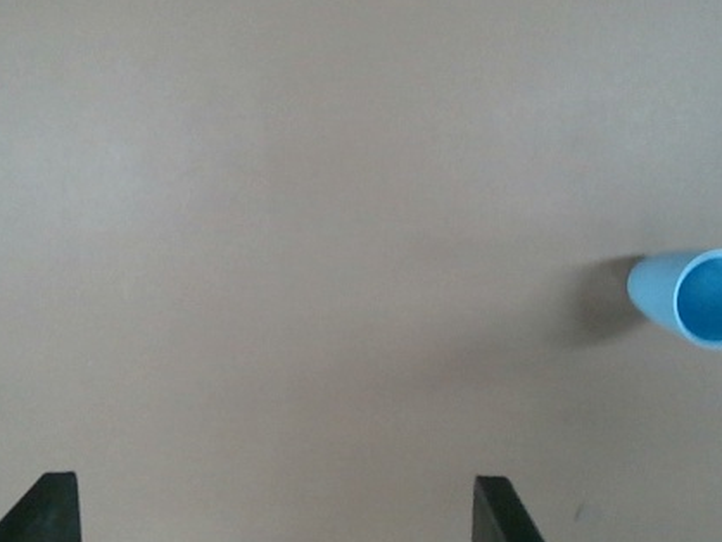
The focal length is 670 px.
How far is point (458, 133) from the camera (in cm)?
62.2
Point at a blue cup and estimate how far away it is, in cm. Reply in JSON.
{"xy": [705, 294], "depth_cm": 60.4}
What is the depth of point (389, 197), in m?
0.627
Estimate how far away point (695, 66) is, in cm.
62.1
